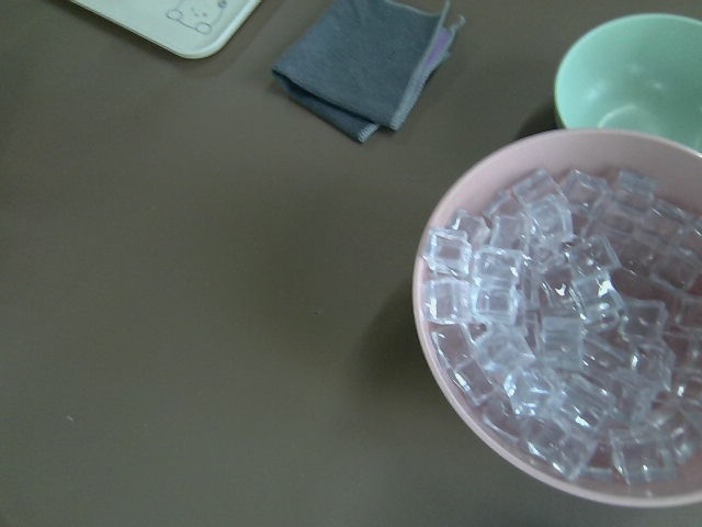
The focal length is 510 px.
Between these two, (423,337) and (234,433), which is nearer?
(423,337)

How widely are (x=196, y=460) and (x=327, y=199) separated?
0.721 ft

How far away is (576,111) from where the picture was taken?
0.394 m

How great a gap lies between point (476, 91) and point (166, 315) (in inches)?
12.41

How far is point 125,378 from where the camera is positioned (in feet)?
1.281

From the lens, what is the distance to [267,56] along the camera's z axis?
48.1 cm

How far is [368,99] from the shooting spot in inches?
16.97

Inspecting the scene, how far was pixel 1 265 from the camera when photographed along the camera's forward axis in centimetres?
44.6

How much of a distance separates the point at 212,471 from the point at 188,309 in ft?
0.405

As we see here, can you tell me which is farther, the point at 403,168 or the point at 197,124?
the point at 197,124

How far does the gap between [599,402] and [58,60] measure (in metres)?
0.580

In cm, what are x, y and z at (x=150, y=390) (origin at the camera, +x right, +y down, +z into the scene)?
(-15.2, 9.7, 38.4)

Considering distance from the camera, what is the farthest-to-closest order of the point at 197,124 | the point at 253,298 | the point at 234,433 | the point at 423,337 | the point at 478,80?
the point at 197,124, the point at 478,80, the point at 253,298, the point at 234,433, the point at 423,337

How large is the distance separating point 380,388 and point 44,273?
305 millimetres

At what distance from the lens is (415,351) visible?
1.187 ft

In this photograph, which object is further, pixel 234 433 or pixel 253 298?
pixel 253 298

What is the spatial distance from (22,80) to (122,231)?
23.2 cm

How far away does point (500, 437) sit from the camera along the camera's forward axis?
26.5cm

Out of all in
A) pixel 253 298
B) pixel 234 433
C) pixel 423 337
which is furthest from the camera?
pixel 253 298

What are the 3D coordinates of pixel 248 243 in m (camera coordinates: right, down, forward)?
(-0.085, -0.015, 0.414)

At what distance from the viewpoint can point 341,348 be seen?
37.1cm

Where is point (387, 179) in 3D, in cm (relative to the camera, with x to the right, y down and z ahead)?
(2.9, -6.7, 41.4)

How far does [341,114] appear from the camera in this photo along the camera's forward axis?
43.6 centimetres
